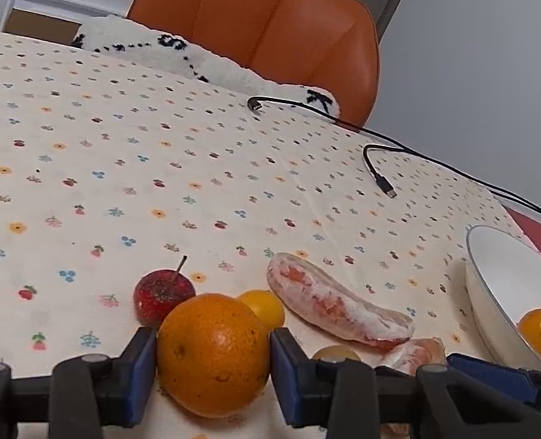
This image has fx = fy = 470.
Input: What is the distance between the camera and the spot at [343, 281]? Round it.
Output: From where the picture was taken, the spot at [343, 281] is about 11 inches away.
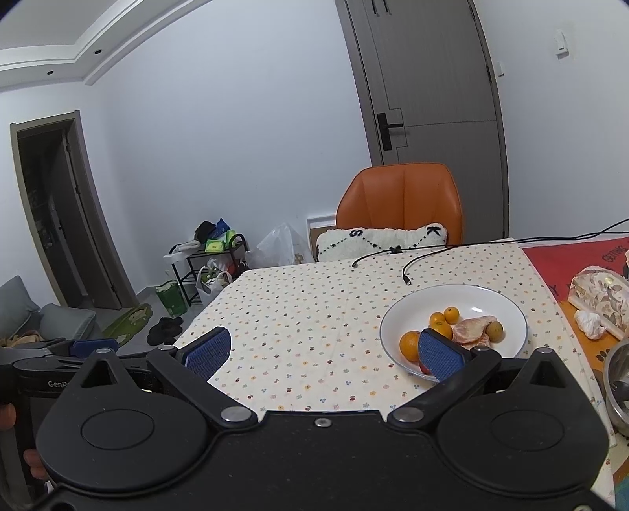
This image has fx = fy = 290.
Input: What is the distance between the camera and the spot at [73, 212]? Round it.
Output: From where the picture was taken, the spot at [73, 212] is about 84 inches away.
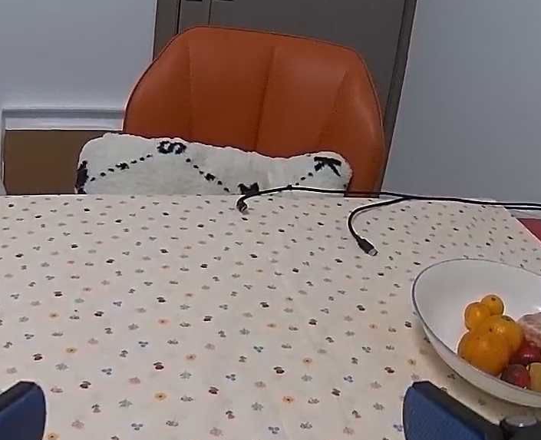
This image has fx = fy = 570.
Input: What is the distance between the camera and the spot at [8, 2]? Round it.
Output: From where the picture was taken, the spot at [8, 2] is about 61 inches away.
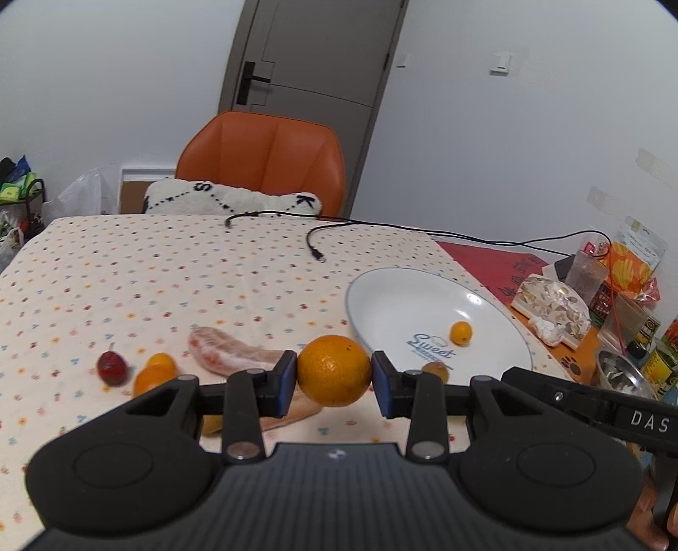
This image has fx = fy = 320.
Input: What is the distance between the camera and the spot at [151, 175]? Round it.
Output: From where the picture was taken, the spot at [151, 175] is about 53 inches away.
